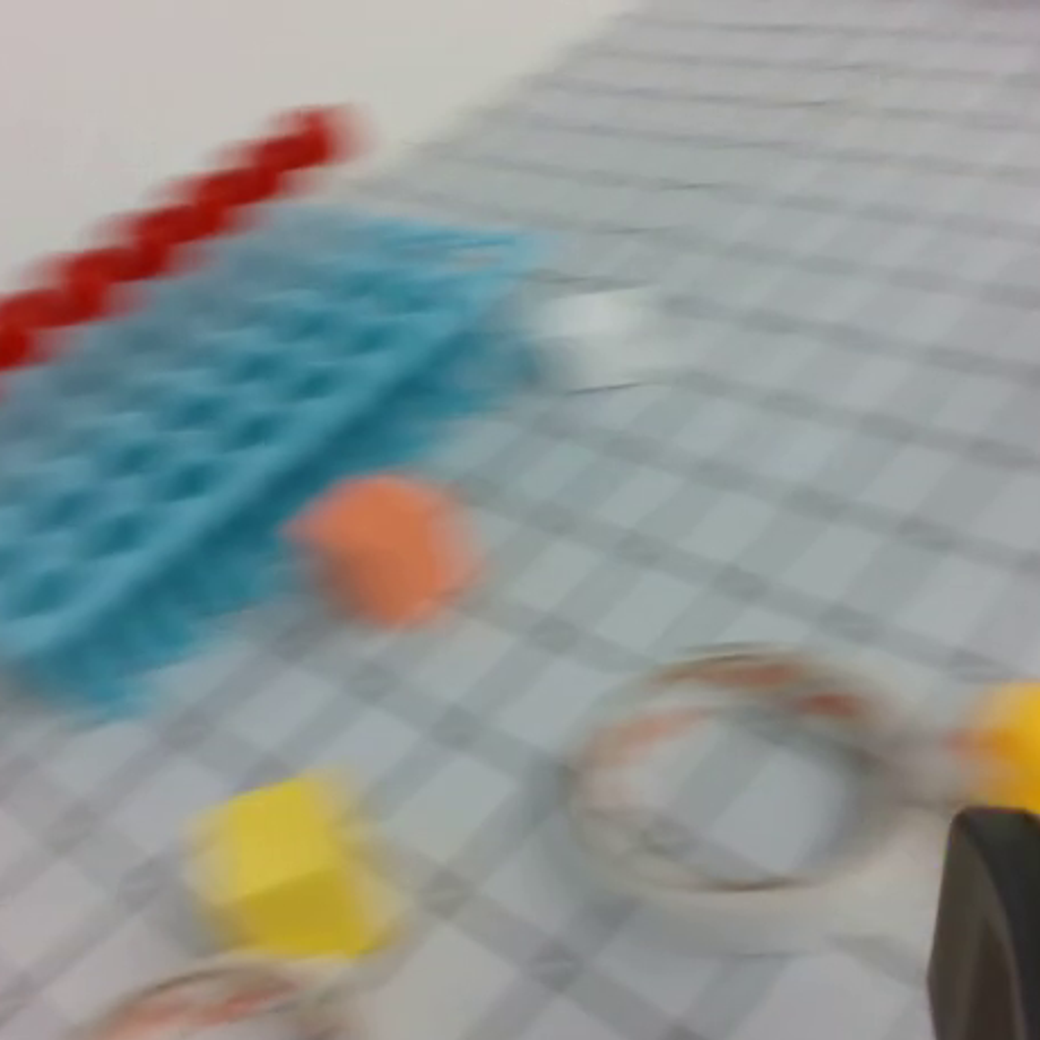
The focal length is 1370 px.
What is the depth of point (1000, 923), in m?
0.096
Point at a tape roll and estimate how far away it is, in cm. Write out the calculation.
Position in the image: (871, 887)
Edge pixels: (568, 800), (923, 800)
Span in pixels = 923 - 568 = 355 px
True span ≈ 9.2 cm
Depth = focal length × true span / span in pixels = 1370 × 9.2 / 355 = 35.5 cm
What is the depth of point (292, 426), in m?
0.492
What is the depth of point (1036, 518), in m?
0.446
